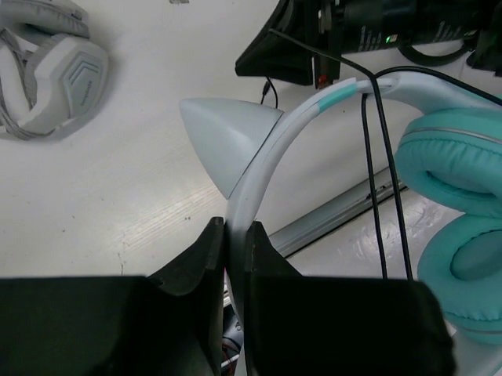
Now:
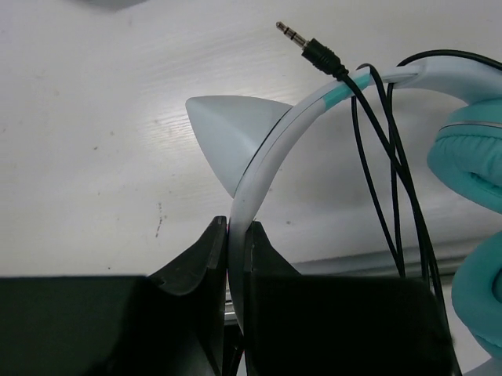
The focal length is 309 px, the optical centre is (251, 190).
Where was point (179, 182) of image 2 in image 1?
[128, 234]
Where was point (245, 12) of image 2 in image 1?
[141, 118]
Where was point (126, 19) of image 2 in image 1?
[68, 143]
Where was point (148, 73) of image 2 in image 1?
[90, 170]
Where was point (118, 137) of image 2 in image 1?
[78, 217]
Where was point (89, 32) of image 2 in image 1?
[45, 157]
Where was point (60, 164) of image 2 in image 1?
[39, 251]
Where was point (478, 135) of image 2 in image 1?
moved
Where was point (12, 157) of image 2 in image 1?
[0, 258]
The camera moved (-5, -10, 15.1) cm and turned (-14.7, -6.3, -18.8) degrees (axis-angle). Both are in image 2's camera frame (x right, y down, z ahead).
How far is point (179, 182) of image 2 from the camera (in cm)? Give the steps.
In image 1: (128, 234)
Lens distortion: small
Without the rotation = (128, 234) rotated by (14.7, 6.3, 18.8) degrees = (170, 120)
Parallax in y = 120 - 182 = -62 px
Pixels from centre = 120 - 190 = -70 px
Depth = (focal length * move down - pixels from centre * move ahead) / parallax = (309 * (-10) - (-70) * 15.1) / (-62) = (-3090 - (-1057)) / (-62) = -2033 / (-62) = 32.8 cm
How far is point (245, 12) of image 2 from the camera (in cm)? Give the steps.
In image 1: (141, 118)
Lens distortion: small
Without the rotation = (141, 118) rotated by (14.7, 6.3, 18.8) degrees = (212, 2)
Parallax in x = 212 - 245 = -33 px
Pixels from centre = 212 - 251 = -39 px
Depth = (focal length * move right - pixels from centre * move ahead) / parallax = (309 * (-5) - (-39) * 15.1) / (-33) = (-1545 - (-588.9)) / (-33) = -956.1 / (-33) = 29.0 cm
